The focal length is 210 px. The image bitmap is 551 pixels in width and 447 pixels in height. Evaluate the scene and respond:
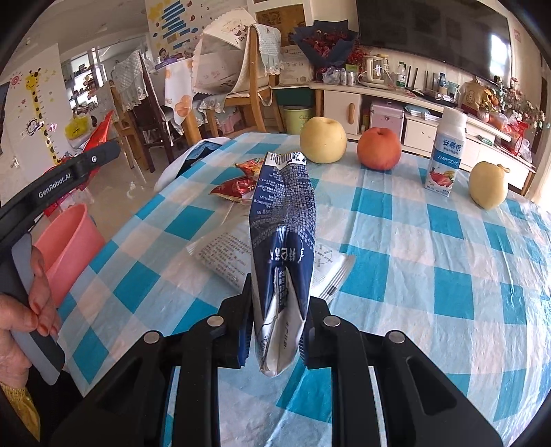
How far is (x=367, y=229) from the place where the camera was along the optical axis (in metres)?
0.229

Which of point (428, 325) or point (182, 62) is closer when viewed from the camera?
point (428, 325)

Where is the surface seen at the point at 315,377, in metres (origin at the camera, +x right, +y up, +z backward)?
(0.029, -0.113, -0.129)

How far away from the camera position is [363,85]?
104.0cm

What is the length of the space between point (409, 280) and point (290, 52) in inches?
65.60

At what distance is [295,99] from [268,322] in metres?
1.588

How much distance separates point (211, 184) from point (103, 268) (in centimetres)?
21.8

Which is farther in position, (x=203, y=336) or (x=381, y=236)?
(x=381, y=236)

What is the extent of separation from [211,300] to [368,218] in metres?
0.199

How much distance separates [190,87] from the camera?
1.052 m

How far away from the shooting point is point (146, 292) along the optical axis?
195 millimetres

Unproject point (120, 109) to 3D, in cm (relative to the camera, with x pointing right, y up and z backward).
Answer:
(-118.0, 89.0, -108.1)

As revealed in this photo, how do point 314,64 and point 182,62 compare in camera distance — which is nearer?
point 182,62

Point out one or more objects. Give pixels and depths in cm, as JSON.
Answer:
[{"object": "white cloth", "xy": [193, 155], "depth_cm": 41.0}, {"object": "small red wrapper", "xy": [234, 187], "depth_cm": 27.2}, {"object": "red apple", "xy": [379, 148], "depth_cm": 28.2}, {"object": "yogurt bottle", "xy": [446, 151], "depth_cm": 21.6}, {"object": "checked table", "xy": [413, 258], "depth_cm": 19.2}, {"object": "printed paper sheet", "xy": [227, 254], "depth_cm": 19.3}]

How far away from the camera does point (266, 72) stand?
42.84 inches

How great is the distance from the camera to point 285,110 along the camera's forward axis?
4.627 ft

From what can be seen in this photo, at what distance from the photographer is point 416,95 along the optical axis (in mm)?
942

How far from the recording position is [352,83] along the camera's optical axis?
3.347ft
